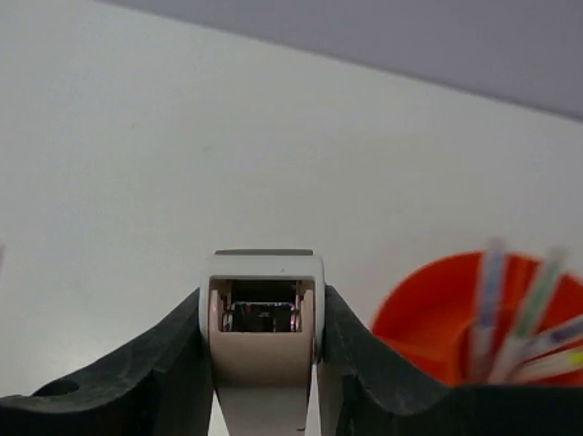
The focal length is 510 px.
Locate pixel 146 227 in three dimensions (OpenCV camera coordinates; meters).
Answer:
(-0.126, 0.009, 0.441)

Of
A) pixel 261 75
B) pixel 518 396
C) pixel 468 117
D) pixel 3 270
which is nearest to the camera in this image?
pixel 518 396

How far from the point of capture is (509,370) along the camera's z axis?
26.7cm

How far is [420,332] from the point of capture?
0.313 m

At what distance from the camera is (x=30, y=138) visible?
1.652 ft

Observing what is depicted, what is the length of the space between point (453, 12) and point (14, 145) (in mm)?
428

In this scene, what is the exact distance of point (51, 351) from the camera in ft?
1.286

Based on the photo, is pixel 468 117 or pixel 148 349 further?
pixel 468 117

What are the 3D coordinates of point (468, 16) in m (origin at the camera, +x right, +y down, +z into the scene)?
(0.147, -0.168, 0.427)

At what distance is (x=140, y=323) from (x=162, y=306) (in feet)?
0.069

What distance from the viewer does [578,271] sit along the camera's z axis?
1.271 feet

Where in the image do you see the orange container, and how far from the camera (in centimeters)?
(431,313), 31.8 centimeters

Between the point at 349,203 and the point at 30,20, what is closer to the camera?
the point at 349,203

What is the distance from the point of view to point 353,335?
10.4cm

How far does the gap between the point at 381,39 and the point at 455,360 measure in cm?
33.0

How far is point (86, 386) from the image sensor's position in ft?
0.232

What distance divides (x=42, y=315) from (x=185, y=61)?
29.1 centimetres

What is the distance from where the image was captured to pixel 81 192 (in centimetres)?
46.6
